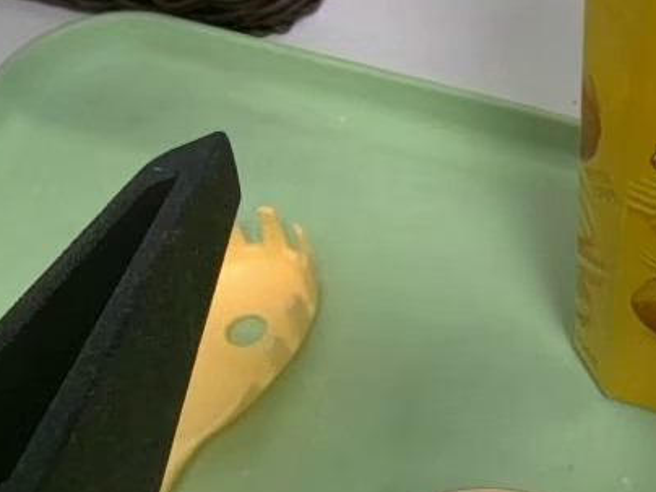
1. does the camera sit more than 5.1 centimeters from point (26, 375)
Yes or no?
Yes.
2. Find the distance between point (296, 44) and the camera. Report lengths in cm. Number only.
33.4
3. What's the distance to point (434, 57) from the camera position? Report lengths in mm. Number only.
320
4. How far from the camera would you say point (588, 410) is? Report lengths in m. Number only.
0.239
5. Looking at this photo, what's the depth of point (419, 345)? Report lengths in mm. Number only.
258
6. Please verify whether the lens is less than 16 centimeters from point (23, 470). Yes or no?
Yes.
